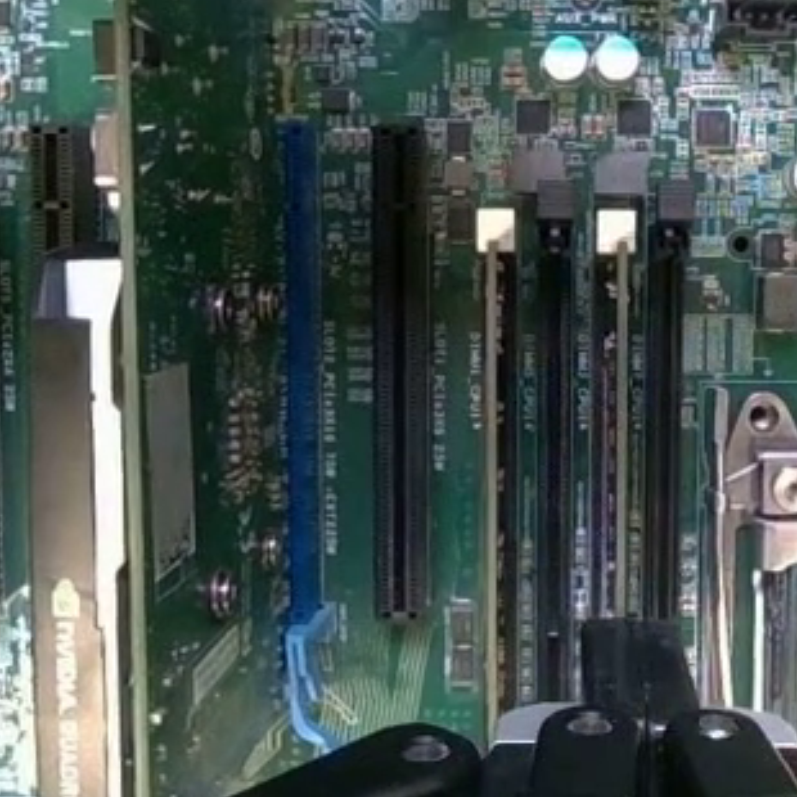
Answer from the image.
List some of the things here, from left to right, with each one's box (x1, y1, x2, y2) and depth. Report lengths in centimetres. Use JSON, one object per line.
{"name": "black PCIe slot", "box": [26, 126, 98, 273], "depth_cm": 18.2}
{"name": "blue PCIe slot", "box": [278, 121, 337, 751], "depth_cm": 18.4}
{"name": "black RAM slot", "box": [370, 123, 432, 620], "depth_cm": 18.7}
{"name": "black RAM slot", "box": [488, 252, 522, 707], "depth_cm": 18.1}
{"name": "black PCIe slot", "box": [535, 185, 576, 702], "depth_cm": 18.2}
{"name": "black PCIe slot", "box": [640, 219, 689, 620], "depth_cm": 18.0}

